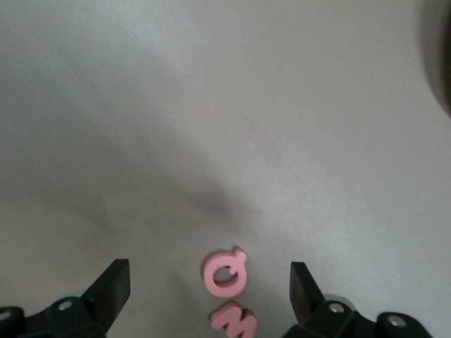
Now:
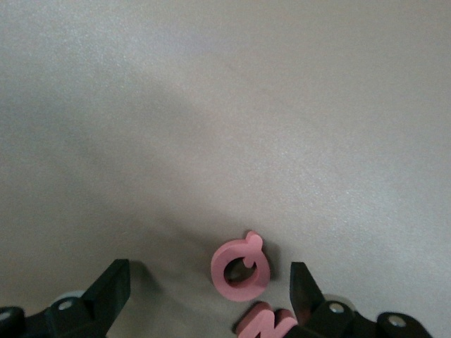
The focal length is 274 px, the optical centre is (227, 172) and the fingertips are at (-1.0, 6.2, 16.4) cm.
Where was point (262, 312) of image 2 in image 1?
[233, 308]
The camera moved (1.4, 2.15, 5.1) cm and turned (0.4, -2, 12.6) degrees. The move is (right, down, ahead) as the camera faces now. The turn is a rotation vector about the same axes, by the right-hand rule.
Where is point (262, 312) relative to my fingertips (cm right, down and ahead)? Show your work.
Same point in image 1: (233, 308)
Lens distortion: small
With the camera's turn undone = (233, 308) rotated by (-0.4, 2, -12.6) degrees = (272, 305)
Disparity in x = 272 - 262 = 10 px
Pixels from centre = 272 - 227 = 45 px
Depth = (focal length * move right - pixels from centre * move ahead) / disparity = (274 * 1.4 - 45 * 5.1) / 10 = (383.6 - 229.5) / 10 = 154.1 / 10 = 15.4 cm
Right of the camera = (x - centre x) * depth / focal length = (262 - 227) * 15.4 / 274 = 2.0 cm
Down from the camera = (y - centre y) * depth / focal length = (312 - 172) * 15.4 / 274 = 7.9 cm
From the fingertips = (right, down, depth) - fingertips = (2.0, 7.9, 15.4) - (-1.0, 6.2, 16.4) = (3.0, 1.7, -1.0) cm
Between the fingers? maybe
